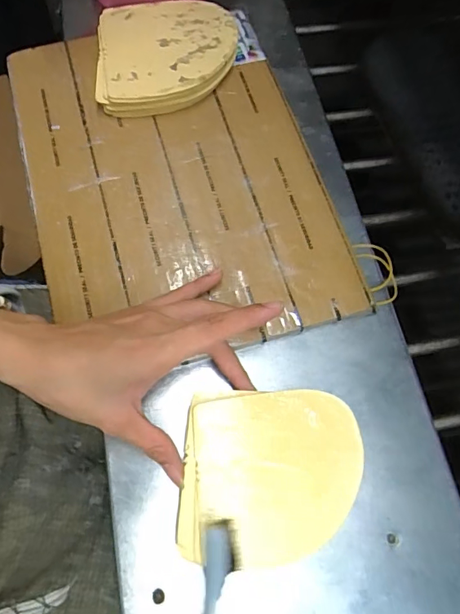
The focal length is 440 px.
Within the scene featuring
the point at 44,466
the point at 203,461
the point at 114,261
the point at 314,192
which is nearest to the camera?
the point at 203,461

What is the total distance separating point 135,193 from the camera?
0.362 metres

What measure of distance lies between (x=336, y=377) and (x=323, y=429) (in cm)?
4.5

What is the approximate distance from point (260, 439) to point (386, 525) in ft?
0.346

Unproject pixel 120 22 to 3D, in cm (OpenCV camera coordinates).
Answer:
(-10.2, -26.8, 38.6)

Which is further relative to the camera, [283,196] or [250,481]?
[283,196]

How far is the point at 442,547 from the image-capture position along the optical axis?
1.058 ft

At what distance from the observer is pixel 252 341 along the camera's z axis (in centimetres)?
33.6

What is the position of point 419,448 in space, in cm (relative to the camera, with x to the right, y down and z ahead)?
(13.6, 10.1, 33.8)

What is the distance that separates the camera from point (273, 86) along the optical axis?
41.4 centimetres

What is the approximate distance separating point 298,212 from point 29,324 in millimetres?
229

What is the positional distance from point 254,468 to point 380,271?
19.2cm

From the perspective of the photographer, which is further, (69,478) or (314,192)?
(69,478)

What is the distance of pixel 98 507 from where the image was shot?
435mm

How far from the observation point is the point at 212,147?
0.384 meters

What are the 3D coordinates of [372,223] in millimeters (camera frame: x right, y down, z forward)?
(142, -84, 443)

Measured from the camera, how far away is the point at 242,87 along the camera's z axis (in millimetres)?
405

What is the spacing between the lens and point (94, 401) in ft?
0.877

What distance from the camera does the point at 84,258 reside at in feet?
1.124

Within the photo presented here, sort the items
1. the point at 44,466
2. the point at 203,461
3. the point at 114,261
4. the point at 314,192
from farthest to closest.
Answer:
1. the point at 44,466
2. the point at 314,192
3. the point at 114,261
4. the point at 203,461

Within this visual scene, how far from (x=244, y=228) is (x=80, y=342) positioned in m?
0.164

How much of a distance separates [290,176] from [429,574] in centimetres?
30.7
